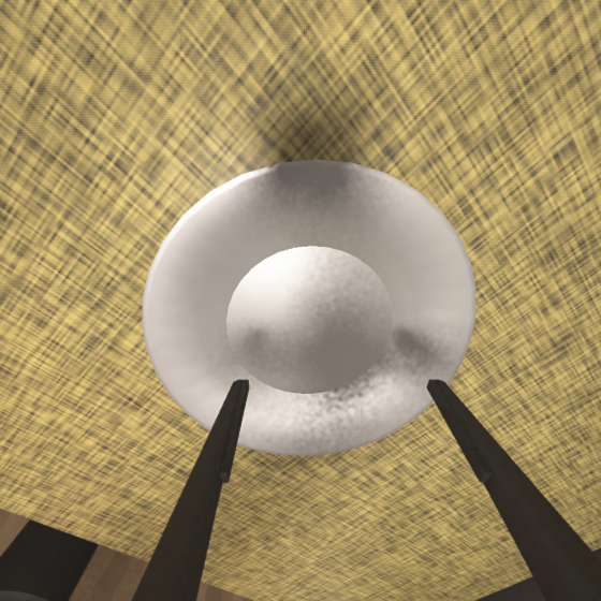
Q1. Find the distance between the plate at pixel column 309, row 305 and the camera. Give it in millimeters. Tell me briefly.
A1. That's 158 millimetres.

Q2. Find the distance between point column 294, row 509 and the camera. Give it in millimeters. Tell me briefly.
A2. That's 247 millimetres.

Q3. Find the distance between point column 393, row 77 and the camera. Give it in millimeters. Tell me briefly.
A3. That's 118 millimetres.

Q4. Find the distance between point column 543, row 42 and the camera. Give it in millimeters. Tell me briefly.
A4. That's 116 millimetres.

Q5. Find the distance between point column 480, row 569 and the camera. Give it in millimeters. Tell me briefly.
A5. That's 317 millimetres.

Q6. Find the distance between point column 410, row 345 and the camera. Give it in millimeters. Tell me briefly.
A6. That's 167 millimetres.

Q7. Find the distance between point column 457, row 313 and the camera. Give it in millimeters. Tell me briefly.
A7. That's 147 millimetres.

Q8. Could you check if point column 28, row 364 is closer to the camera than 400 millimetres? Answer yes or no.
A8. Yes

